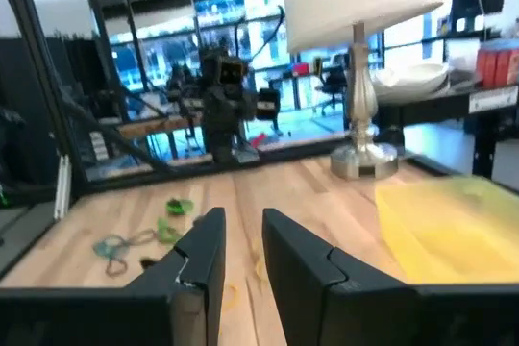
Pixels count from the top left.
Operator: The yellow bin @ 456,220 sits on which side of the fingers, left or right?
Robot: right
Operator: Is the yellow bin @ 456,220 beyond where the jaws end up after a 11 centimetres advance along their pointing direction? Write 1 for yes and 0 for no.
Robot: 1
